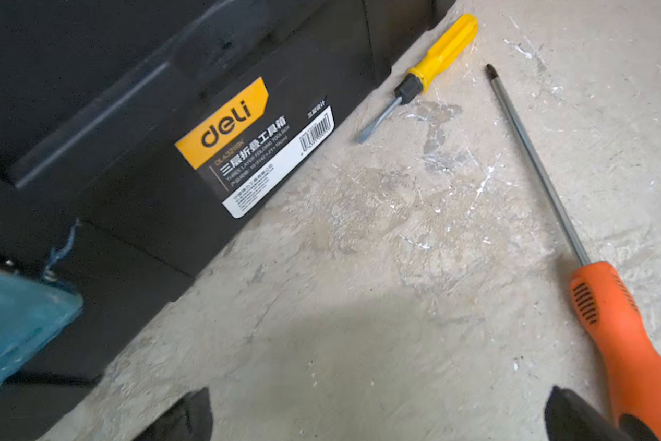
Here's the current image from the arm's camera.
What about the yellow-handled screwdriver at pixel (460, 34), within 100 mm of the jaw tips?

No

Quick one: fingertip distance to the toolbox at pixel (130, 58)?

About 136 mm straight-line.

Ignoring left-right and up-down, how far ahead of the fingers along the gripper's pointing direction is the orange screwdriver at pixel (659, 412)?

Looks like 24 mm.

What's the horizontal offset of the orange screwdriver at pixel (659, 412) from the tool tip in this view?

Looks like 105 mm to the right.

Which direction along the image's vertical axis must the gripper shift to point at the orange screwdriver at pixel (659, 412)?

Head down to aim at the orange screwdriver at pixel (659, 412).

